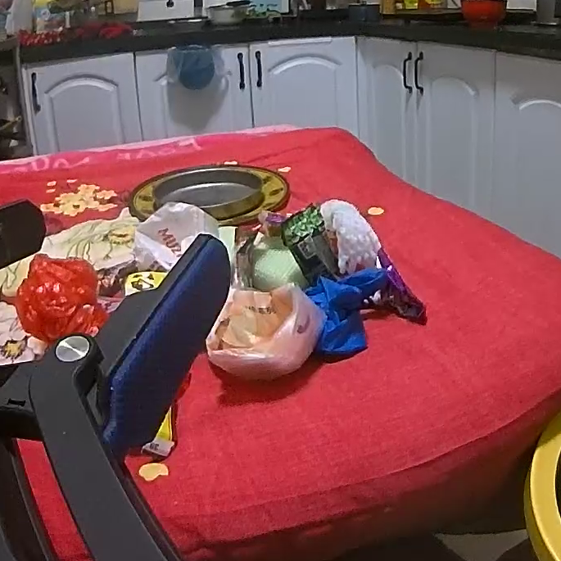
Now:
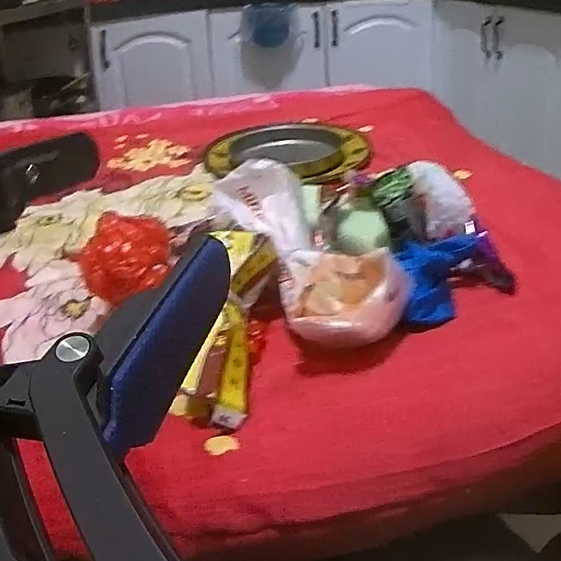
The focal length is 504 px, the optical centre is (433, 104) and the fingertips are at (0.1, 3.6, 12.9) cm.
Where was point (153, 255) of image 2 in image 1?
[82, 295]
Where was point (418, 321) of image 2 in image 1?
[331, 352]
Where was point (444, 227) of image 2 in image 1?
[353, 262]
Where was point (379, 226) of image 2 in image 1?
[291, 263]
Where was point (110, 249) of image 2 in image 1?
[42, 290]
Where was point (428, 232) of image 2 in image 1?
[339, 267]
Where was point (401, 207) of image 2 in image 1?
[311, 244]
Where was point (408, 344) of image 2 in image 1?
[322, 373]
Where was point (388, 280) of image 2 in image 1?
[297, 313]
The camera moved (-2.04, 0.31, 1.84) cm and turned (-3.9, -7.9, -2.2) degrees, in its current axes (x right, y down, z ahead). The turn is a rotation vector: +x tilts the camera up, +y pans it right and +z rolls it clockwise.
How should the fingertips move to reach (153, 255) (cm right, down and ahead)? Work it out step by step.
In image 1: (82, 295)
Lens distortion: too large to triangulate
Depth ≈ 27.0 cm
Right of the camera ≈ -17.6 cm
Down from the camera ≈ 9.4 cm
From the fingertips = (right, down, depth) − fingertips = (-17.6, 9.4, 27.0) − (0.1, 3.6, 12.9) = (-17.7, 5.8, 14.1) cm
Is that point where the fingertips would close? no
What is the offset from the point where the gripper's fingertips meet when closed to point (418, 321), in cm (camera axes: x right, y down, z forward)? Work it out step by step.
In image 1: (331, 352)
Lens distortion: too large to triangulate
Depth ≈ 29.8 cm
Right of the camera ≈ -0.9 cm
Down from the camera ≈ 13.7 cm
From the fingertips = (right, down, depth) − fingertips = (-0.9, 13.7, 29.8) − (0.1, 3.6, 12.9) = (-1.0, 10.1, 16.9) cm
Is that point where the fingertips would close? no
